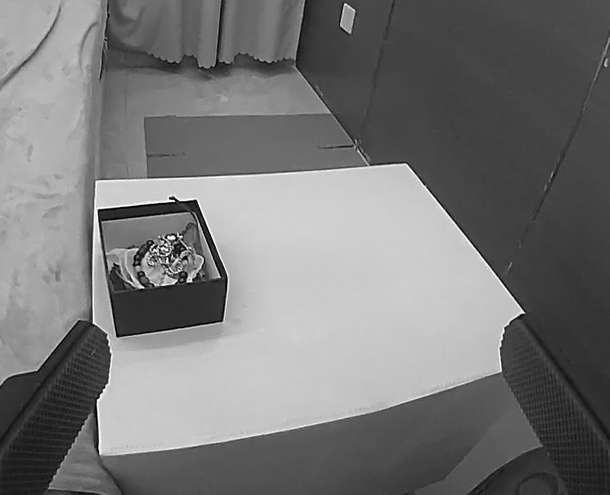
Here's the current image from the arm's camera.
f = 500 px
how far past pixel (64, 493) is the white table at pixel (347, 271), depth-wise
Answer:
22.8 centimeters.
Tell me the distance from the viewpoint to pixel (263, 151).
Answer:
155.6 centimeters.
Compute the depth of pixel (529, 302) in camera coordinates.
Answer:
96.9 centimeters.
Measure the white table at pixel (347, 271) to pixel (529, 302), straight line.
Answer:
60.5 centimeters.
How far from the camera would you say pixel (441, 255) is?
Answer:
58.6 centimeters.
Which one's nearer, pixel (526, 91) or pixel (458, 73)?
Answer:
Pixel (526, 91).
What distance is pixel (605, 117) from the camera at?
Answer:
72.4 centimeters.
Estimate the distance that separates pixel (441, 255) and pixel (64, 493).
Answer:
47.7 centimeters.
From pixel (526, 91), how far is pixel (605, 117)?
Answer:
21.3 centimeters.
